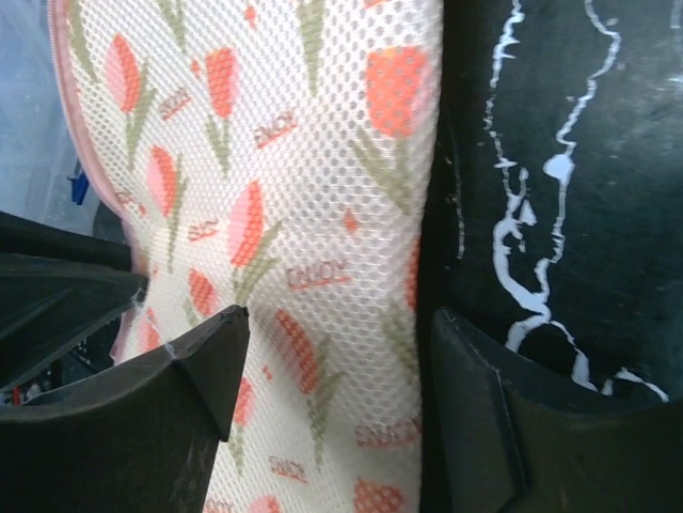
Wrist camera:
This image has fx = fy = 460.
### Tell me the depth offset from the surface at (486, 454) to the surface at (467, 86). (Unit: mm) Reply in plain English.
From the viewpoint, the surface at (467, 86) is farther than the surface at (486, 454) by approximately 47 millimetres.

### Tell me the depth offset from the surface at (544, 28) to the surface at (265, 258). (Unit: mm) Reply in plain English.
From the viewpoint, the surface at (265, 258) is farther than the surface at (544, 28) by approximately 26 millimetres.

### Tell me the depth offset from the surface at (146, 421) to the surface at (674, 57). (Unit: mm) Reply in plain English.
From the viewpoint, the surface at (674, 57) is farther than the surface at (146, 421) by approximately 23 millimetres.

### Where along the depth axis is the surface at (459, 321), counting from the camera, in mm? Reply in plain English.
The surface at (459, 321) appears at a camera distance of 125 millimetres.

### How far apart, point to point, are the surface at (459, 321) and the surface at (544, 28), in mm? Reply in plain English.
The 3D distance between the surface at (459, 321) and the surface at (544, 28) comes to 81 millimetres.

